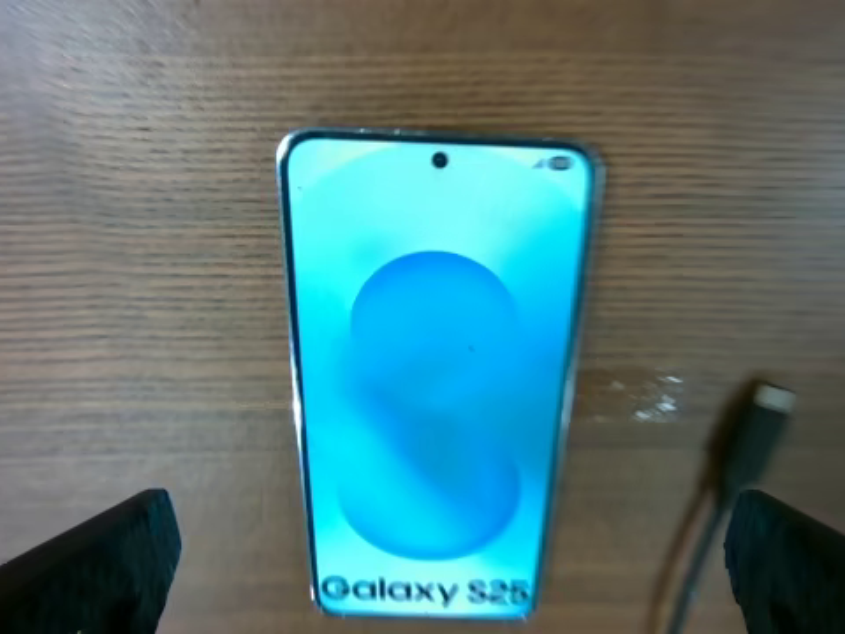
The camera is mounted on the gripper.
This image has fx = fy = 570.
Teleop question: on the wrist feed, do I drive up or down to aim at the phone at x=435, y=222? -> It's up.
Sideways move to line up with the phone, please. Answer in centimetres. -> Best guess: 0.4cm to the left.
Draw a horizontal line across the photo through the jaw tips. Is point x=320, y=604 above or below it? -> In the photo, point x=320, y=604 is below the jaw tips.
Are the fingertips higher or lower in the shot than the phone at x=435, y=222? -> The fingertips are lower in the shot.
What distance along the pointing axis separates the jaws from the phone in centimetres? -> About 5.5cm.
